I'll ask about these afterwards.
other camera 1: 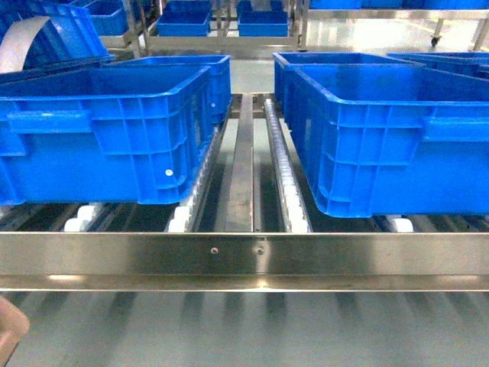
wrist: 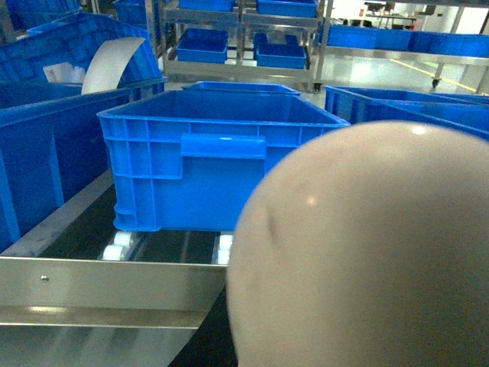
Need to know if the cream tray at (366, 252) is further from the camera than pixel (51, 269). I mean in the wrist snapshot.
no
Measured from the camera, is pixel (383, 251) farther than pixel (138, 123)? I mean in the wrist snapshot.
no
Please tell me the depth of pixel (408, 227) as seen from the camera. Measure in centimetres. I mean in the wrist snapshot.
6.1 centimeters
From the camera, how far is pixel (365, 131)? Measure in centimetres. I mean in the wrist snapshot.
7.7 centimeters
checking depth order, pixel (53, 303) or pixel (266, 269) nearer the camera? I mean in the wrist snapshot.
pixel (266, 269)
